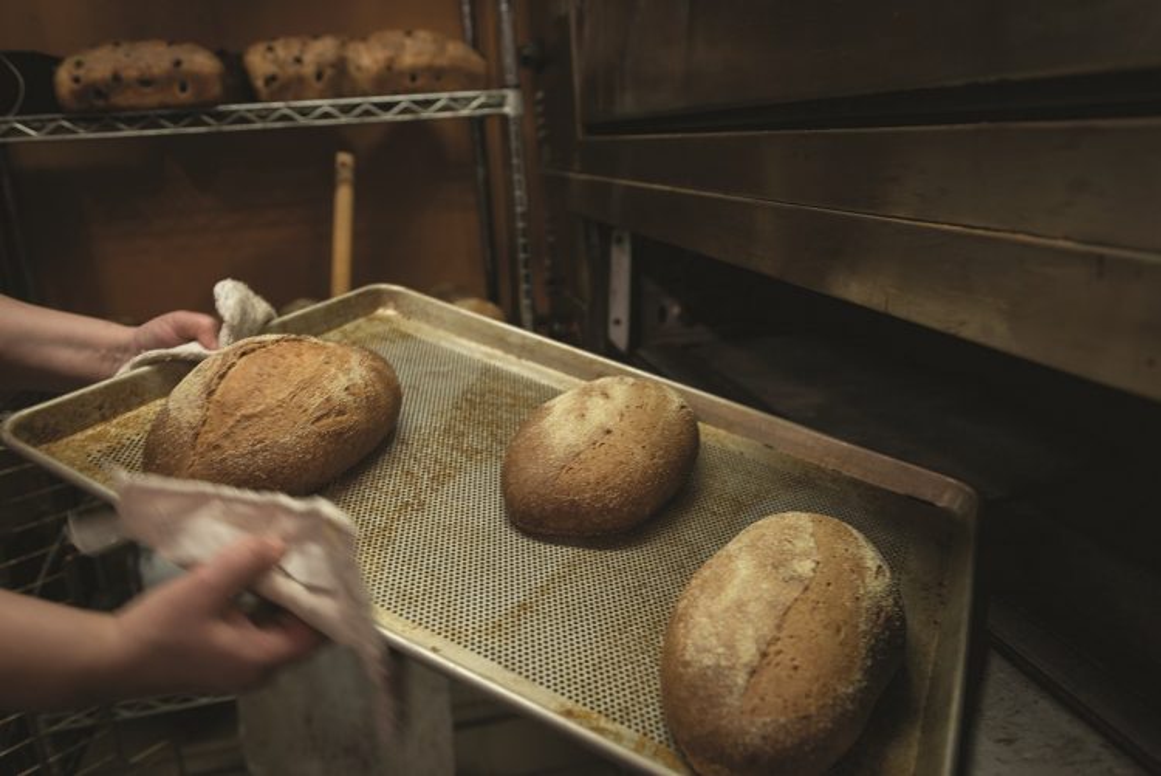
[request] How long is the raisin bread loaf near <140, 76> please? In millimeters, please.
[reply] 212 millimeters
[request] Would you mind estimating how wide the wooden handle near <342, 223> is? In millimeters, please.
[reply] 25 millimeters
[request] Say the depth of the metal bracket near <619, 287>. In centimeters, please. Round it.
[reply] 97 centimeters
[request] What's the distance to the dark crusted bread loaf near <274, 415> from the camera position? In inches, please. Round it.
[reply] 24 inches
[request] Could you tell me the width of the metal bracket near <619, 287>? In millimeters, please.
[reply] 30 millimeters
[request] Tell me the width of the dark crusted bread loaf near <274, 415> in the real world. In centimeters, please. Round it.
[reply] 13 centimeters
